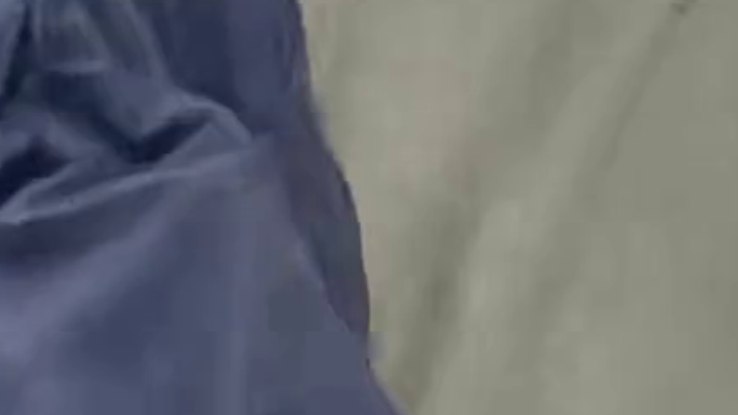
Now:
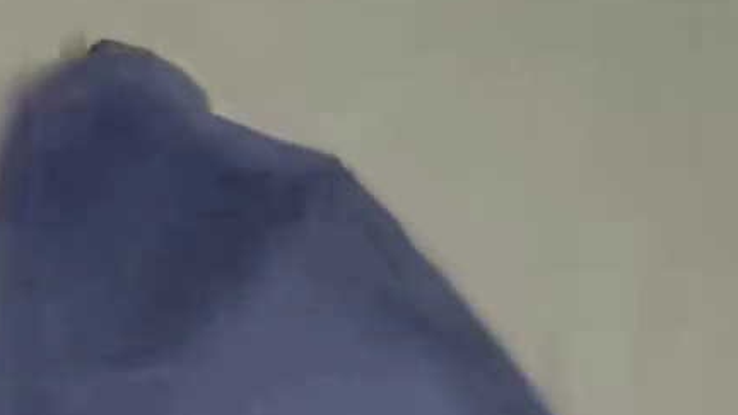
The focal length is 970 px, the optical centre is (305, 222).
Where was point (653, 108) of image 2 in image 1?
out of view
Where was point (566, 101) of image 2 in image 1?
out of view
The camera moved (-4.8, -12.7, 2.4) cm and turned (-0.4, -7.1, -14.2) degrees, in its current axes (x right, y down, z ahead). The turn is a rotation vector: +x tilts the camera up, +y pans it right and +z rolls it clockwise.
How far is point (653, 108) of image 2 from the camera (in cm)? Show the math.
Same point in image 1: out of view, so can't triangulate
Depth by eye ≈ 31.1 cm
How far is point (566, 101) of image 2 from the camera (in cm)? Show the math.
Same point in image 1: out of view, so can't triangulate
Depth by eye ≈ 32.3 cm
